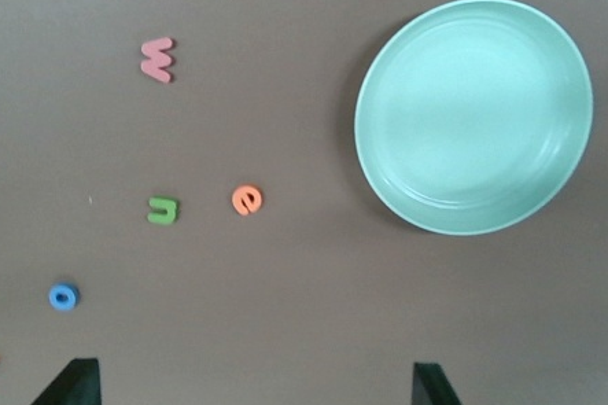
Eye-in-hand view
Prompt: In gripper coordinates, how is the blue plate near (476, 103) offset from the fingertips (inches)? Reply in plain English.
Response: The blue plate near (476, 103) is 6.6 inches to the right, 3.6 inches up and 11.9 inches forward.

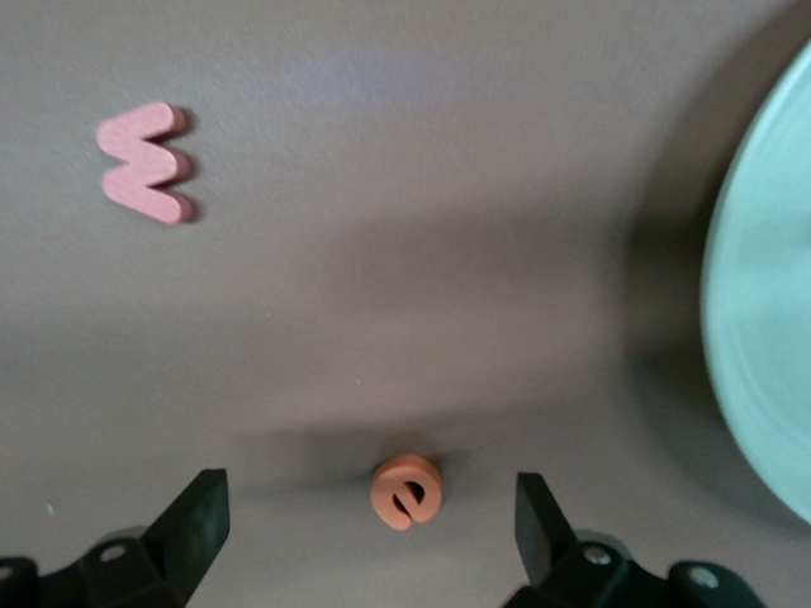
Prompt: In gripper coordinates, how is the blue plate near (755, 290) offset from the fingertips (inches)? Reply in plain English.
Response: The blue plate is 4.7 inches to the right, 2.6 inches up and 0.2 inches back.

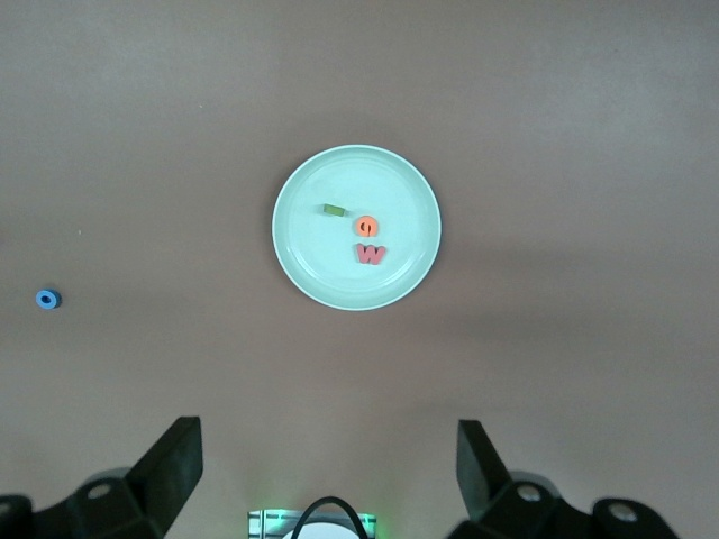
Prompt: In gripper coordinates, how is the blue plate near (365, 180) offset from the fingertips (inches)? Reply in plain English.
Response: The blue plate is 0.7 inches to the right, 4.9 inches up and 14.4 inches forward.

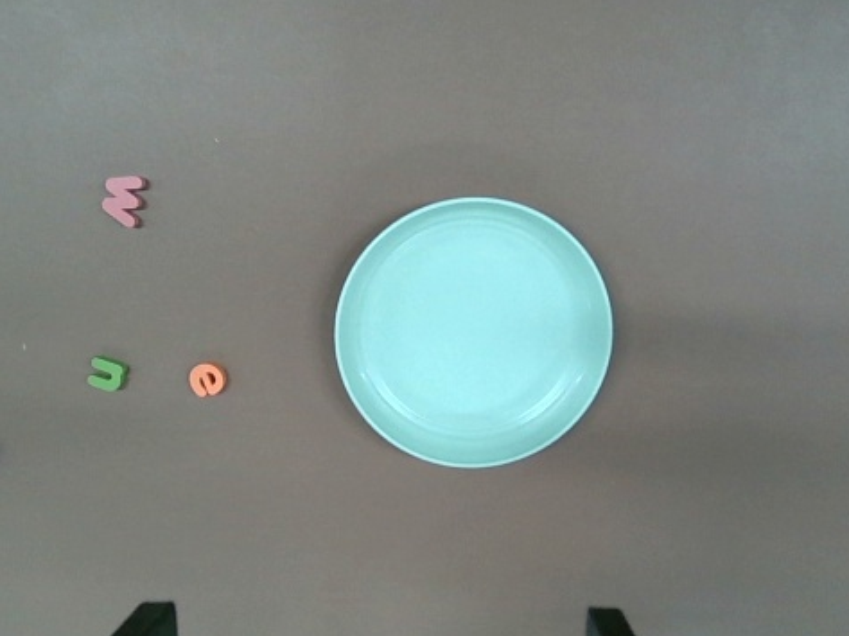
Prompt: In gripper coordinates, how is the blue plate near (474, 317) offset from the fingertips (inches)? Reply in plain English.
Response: The blue plate is 1.8 inches to the right, 2.3 inches up and 14.1 inches forward.

